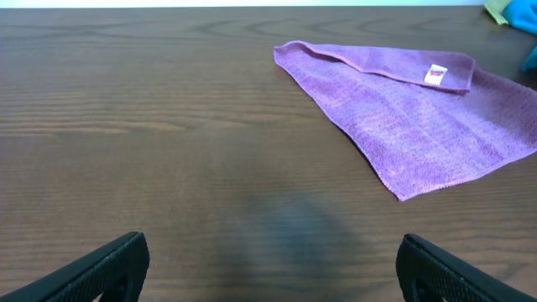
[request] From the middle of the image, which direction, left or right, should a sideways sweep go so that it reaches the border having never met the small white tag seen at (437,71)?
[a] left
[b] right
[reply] a
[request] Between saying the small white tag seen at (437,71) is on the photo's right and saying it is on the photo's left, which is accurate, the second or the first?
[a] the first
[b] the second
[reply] a
